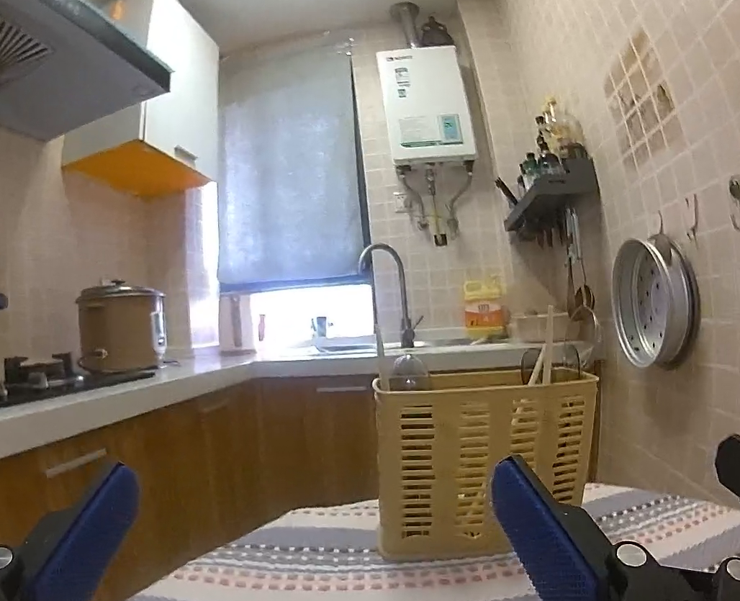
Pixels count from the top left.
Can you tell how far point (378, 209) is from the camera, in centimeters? 183.8 centimeters
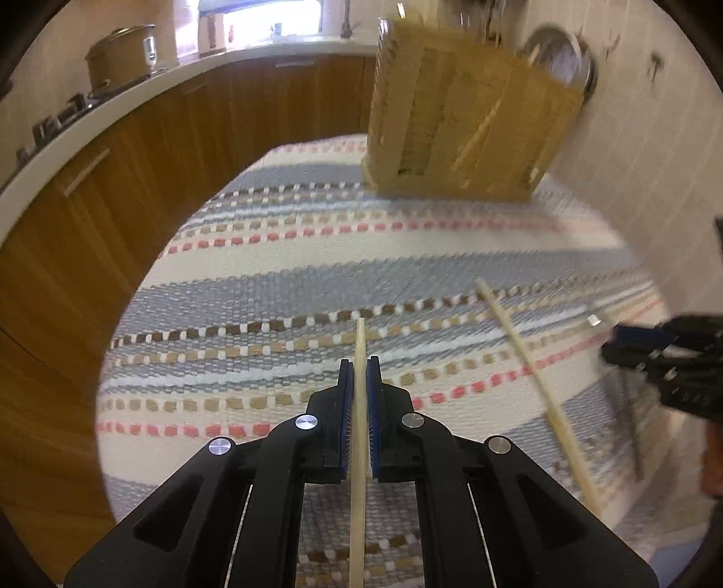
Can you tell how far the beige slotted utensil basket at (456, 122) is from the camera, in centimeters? 16.7 centimeters
